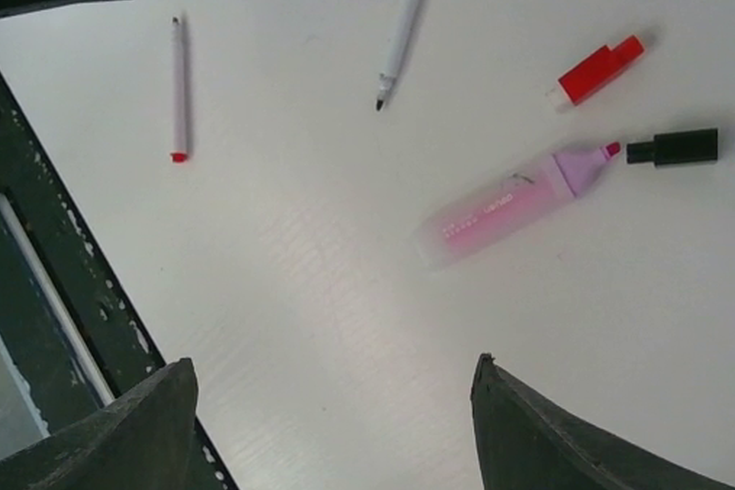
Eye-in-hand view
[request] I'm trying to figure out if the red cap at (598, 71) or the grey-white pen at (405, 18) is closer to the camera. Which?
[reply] red cap
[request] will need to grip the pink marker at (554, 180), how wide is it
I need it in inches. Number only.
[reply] 0.9
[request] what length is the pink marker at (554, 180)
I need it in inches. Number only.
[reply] 3.9
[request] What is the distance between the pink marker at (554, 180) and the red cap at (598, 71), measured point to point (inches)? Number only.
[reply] 1.9
